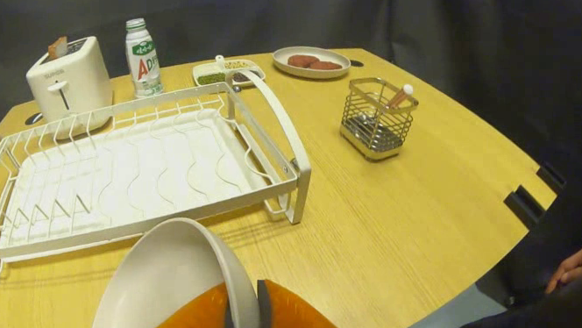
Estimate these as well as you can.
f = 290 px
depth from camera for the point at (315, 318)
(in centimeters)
Somewhere near 10.0 cm.
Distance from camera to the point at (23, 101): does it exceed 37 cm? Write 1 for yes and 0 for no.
1
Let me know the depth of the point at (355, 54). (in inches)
It's 32.8 in away.
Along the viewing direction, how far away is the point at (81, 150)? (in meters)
0.366 m or so.
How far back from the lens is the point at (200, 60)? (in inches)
The point at (200, 60) sits about 33.2 in away.
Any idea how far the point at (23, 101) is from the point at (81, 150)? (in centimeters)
Just about 56.2 cm.
